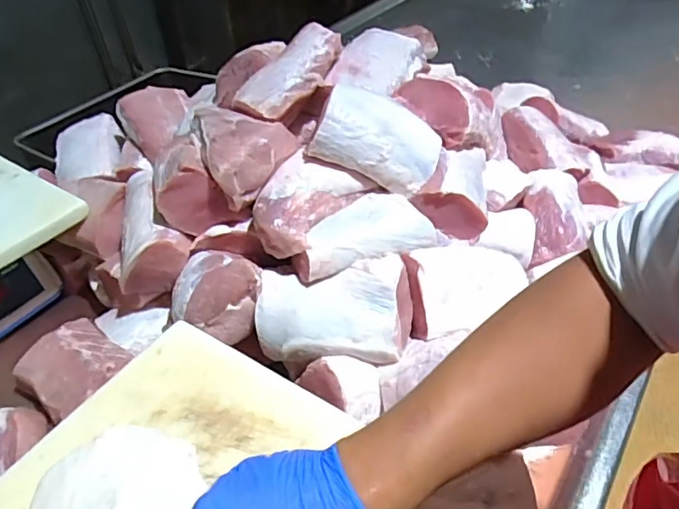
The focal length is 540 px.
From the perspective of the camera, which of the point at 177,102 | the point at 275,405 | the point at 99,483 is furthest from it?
the point at 177,102

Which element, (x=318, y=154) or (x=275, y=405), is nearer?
(x=275, y=405)

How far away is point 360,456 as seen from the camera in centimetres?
31.3

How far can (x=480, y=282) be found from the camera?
708 mm

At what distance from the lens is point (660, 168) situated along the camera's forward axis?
0.961 metres

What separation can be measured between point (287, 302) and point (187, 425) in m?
0.200

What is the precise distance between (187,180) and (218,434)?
0.332m

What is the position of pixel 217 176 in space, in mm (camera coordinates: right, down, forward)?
(-150, -97, 662)

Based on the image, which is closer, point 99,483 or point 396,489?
point 396,489

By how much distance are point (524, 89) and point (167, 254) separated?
0.918 meters

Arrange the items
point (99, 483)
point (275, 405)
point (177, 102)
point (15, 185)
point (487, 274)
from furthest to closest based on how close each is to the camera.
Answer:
point (177, 102)
point (15, 185)
point (487, 274)
point (275, 405)
point (99, 483)

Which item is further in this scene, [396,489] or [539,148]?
[539,148]

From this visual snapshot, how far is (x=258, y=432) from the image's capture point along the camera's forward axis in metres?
0.471

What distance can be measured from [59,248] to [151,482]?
61.8 cm

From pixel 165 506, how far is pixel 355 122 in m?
0.473

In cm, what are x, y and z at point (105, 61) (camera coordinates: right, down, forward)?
(-111.1, -91.8, 254.9)

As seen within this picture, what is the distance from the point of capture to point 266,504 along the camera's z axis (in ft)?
0.967

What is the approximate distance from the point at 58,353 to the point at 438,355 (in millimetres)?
501

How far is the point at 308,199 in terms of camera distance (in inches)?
26.25

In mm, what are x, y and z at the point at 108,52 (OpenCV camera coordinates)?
(-1096, -959, 2541)

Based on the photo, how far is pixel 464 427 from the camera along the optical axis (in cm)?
31.0

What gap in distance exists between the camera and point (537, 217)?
2.581ft

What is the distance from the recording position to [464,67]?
1565 mm
